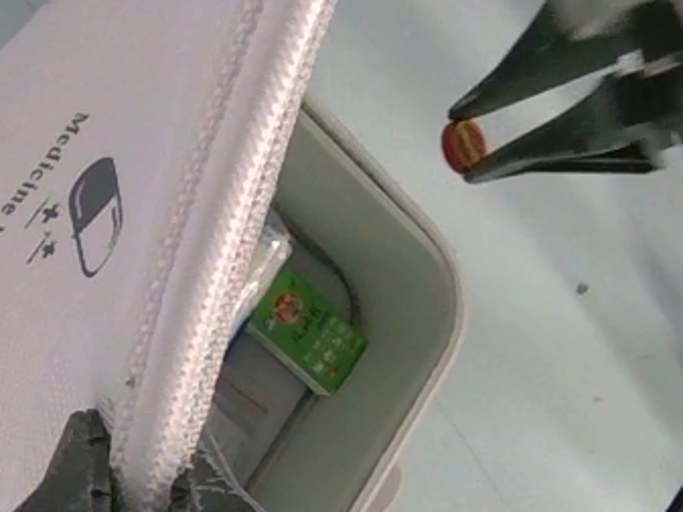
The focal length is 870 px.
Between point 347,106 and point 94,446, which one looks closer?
point 94,446

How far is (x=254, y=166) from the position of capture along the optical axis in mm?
114

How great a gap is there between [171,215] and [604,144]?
0.258 meters

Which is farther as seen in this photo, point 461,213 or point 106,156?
point 461,213

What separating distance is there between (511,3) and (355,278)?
237 mm

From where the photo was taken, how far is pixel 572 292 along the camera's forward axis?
0.572 metres

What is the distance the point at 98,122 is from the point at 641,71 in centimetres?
21.3

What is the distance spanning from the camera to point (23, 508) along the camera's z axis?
0.092 m

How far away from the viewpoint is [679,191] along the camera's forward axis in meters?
0.641

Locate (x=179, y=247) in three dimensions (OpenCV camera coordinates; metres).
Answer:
(-0.021, -0.001, 0.114)

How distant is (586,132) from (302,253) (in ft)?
0.486

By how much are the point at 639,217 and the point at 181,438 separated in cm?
54.8

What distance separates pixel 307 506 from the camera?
0.380m

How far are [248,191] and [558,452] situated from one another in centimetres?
47.3

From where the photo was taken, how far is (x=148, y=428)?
0.109 m

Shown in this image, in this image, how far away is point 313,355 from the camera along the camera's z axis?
426 millimetres

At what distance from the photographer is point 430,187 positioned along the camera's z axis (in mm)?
521

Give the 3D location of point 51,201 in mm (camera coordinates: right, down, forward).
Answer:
(-59, -12, 172)

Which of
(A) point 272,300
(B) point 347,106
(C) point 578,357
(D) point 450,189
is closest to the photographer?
(A) point 272,300

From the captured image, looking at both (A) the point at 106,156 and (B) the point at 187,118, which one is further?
(A) the point at 106,156

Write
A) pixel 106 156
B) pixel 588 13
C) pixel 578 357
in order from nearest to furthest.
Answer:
pixel 106 156
pixel 588 13
pixel 578 357

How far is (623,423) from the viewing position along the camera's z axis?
1.911 feet

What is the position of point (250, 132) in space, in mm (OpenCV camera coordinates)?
(-12, -16, 114)
